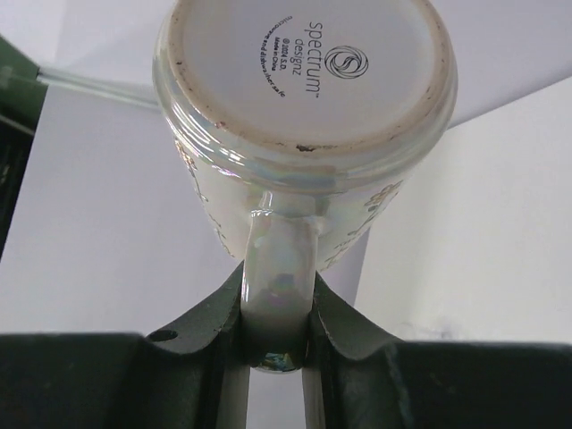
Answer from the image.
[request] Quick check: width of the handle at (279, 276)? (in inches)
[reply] 0.8
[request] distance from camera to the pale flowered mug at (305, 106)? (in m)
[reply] 0.090
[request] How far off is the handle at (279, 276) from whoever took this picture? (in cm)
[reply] 9.6
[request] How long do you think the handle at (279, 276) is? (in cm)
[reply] 4.5
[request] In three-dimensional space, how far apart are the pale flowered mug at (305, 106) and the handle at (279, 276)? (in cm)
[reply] 4.6
